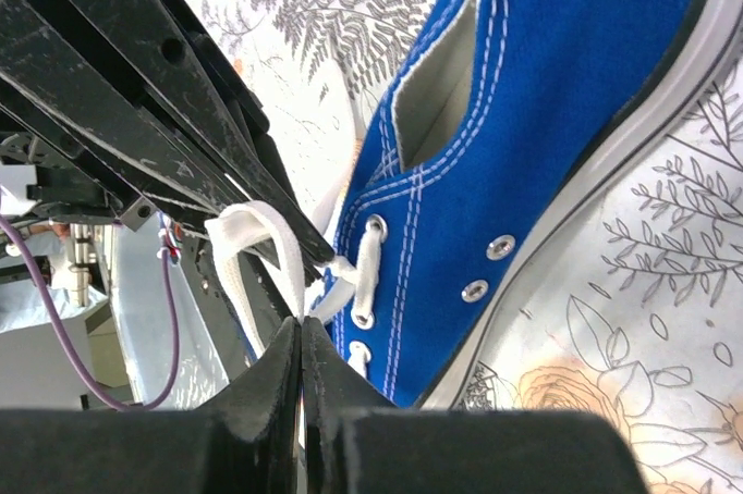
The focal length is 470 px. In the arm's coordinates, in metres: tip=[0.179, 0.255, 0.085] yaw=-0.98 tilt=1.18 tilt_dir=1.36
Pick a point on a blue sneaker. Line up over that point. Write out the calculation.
Blue sneaker: pixel (536, 95)
Spot straight below the gripper: (366, 313)
Error right in the image ≈ 0.060 m
Error up in the image ≈ 0.062 m
Image right, in the arm's axes = (cos(yaw), sin(yaw)) = (cos(-0.98), sin(-0.98)) = (0.557, -0.830)
Image up, in the arm's axes = (-sin(yaw), cos(yaw)) = (0.830, 0.557)
Move = error right × image right + error up × image up = 0.060 × (0.557, -0.830) + 0.062 × (0.830, 0.557) = (0.085, -0.015) m
Target = tip + move = (0.179, 0.255) + (0.085, -0.015) = (0.264, 0.240) m
Length of the move = √(0.085² + (-0.015)²) = 0.086 m
Lined up before the move (within 0.02 m)? 0.086 ≥ 0.02, so no
